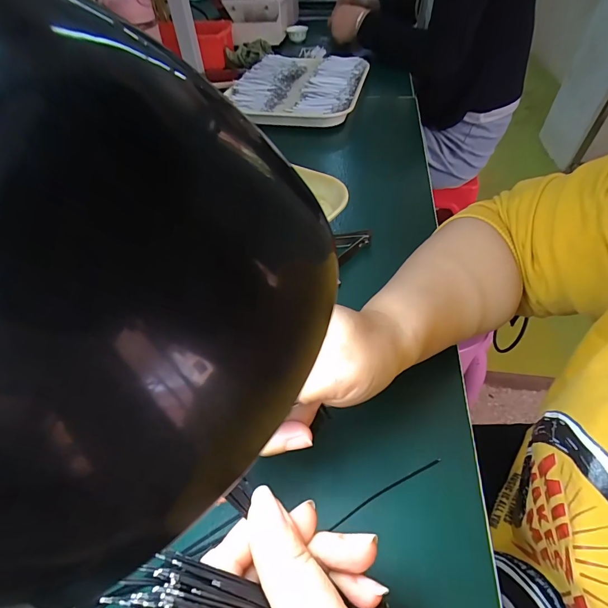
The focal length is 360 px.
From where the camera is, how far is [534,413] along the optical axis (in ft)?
3.355

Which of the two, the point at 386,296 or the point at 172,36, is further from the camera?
the point at 172,36

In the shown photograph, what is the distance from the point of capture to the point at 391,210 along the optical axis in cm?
87.1

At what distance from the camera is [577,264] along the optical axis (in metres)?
0.225

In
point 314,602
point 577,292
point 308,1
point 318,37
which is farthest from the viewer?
point 308,1

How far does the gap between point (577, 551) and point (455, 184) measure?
99.3cm

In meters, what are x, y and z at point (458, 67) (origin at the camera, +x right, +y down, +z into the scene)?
(0.318, -0.486, 0.731)

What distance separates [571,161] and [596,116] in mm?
232

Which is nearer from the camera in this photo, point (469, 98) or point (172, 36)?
point (172, 36)

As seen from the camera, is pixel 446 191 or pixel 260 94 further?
pixel 446 191

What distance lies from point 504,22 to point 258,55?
492mm

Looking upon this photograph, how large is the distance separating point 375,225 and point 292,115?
41.3 centimetres

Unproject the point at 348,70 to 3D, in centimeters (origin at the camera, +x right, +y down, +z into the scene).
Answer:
(8.0, -42.4, 64.4)

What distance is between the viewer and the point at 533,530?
0.737 ft

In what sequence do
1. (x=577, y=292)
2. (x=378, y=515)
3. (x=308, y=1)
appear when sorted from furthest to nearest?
1. (x=308, y=1)
2. (x=577, y=292)
3. (x=378, y=515)

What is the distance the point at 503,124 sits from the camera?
89.1 cm

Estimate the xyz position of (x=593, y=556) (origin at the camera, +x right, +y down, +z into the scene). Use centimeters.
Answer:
(12.8, 11.2, 15.7)

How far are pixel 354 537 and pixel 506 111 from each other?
1.025 metres

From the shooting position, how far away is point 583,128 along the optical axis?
162.7cm

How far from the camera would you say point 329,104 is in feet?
1.799

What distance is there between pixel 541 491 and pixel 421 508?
0.070 metres

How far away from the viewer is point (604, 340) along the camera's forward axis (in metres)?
0.230

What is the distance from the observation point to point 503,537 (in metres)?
0.280
